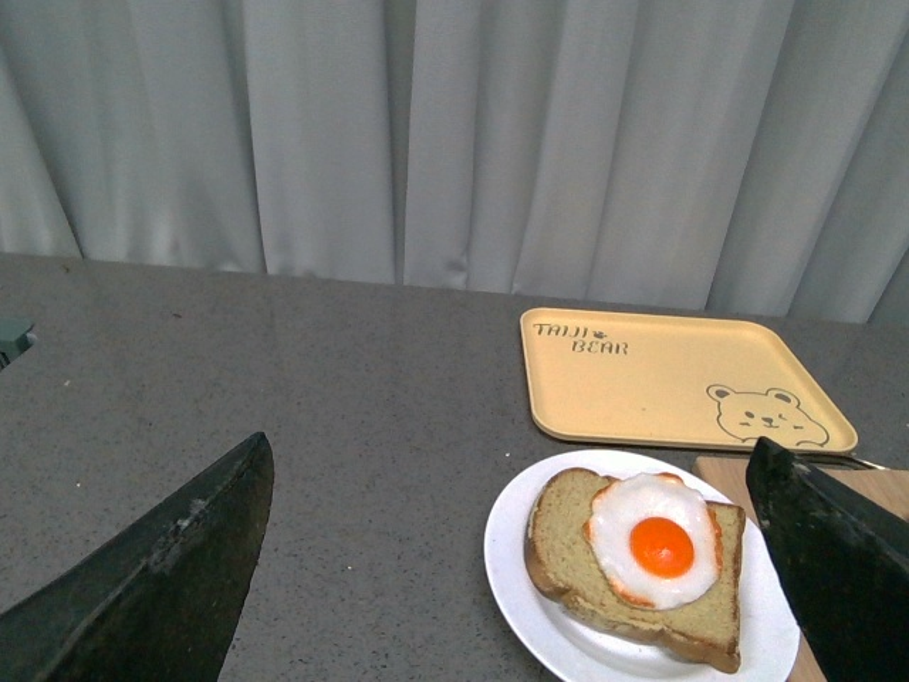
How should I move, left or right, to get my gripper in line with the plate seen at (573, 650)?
Right.
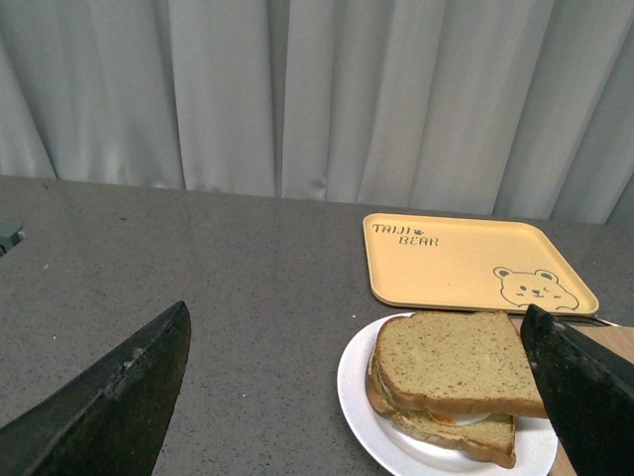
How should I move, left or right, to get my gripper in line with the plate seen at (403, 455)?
Right.
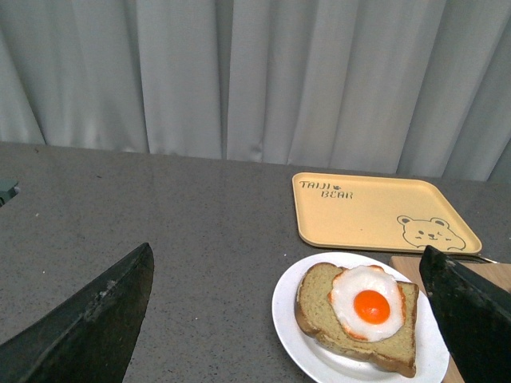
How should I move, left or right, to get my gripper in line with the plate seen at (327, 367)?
Right.
